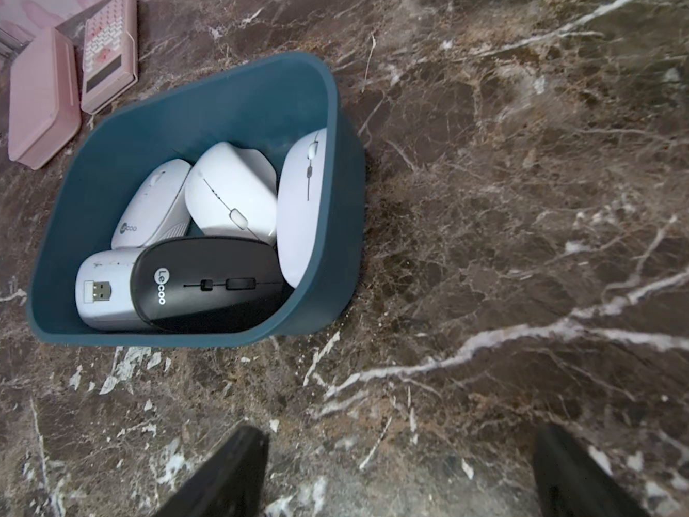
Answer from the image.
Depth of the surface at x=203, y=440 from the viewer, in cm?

In this image, the depth of the surface at x=203, y=440 is roughly 25.5 cm.

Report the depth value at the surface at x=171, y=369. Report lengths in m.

The camera sees the surface at x=171, y=369 at a depth of 0.289 m.

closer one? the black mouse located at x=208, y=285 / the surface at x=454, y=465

Of the two, the black mouse located at x=208, y=285 and the surface at x=454, y=465, the one nearest the camera is the surface at x=454, y=465.

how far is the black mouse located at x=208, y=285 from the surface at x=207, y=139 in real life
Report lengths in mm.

Taking depth into account, the surface at x=207, y=139 and the black mouse located at x=208, y=285 are 135 mm apart.

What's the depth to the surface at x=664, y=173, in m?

The camera is separated from the surface at x=664, y=173 by 0.156 m.

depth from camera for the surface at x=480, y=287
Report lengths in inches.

The surface at x=480, y=287 lies at roughly 7.4 in from the camera.

